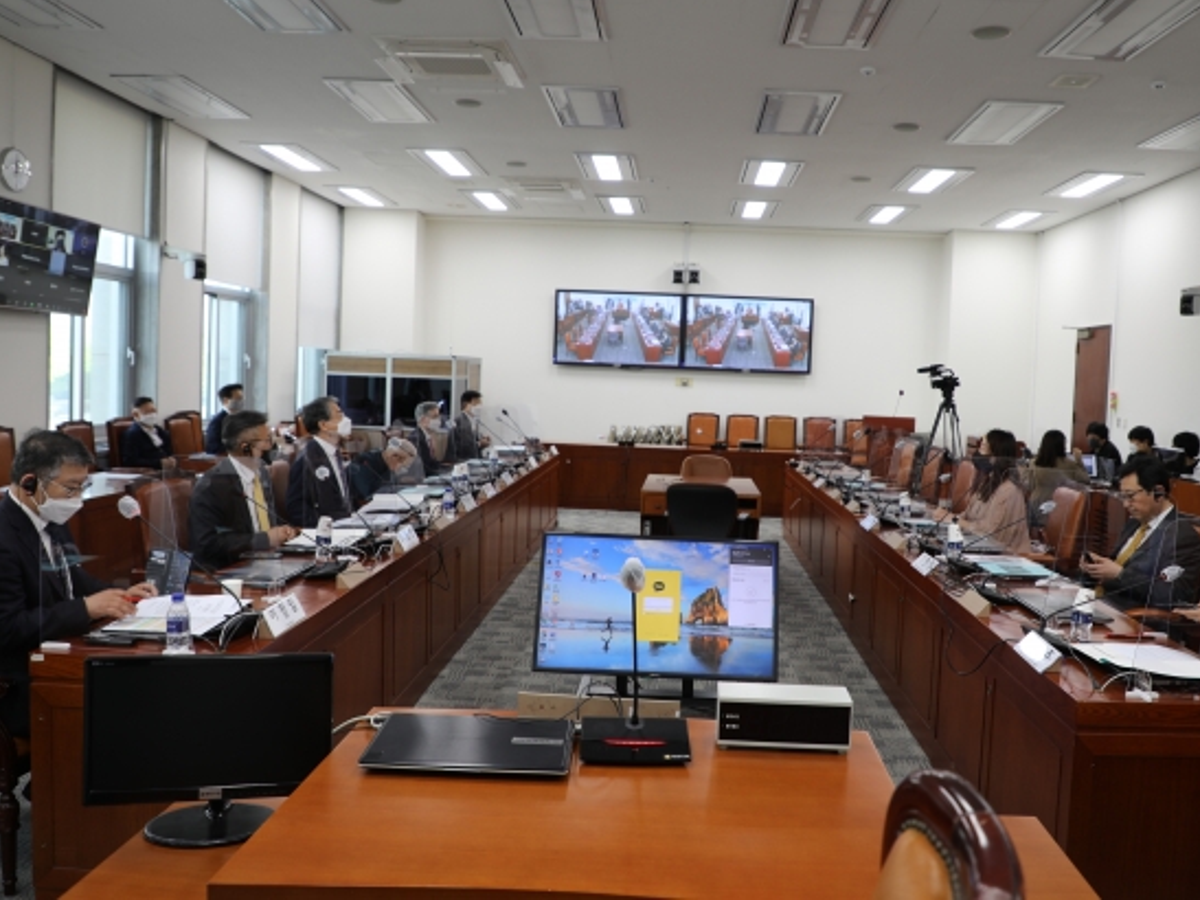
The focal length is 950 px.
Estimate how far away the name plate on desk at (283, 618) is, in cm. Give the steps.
Edges: (259, 633), (303, 605)
Actual size ≈ 14.1 cm
Apparent size = sqrt((303 - 259)^2 + (633 - 605)^2) = 52 px
Depth = focal length * actual size / apparent size = 950 * 14.1 / 52 = 257.6 cm
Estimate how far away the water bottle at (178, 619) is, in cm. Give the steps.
Edges: (177, 592), (179, 654)
Actual size ≈ 15.2 cm
Apparent size = sqrt((179 - 177)^2 + (654 - 592)^2) = 62 px
Depth = focal length * actual size / apparent size = 950 * 15.2 / 62 = 232.9 cm
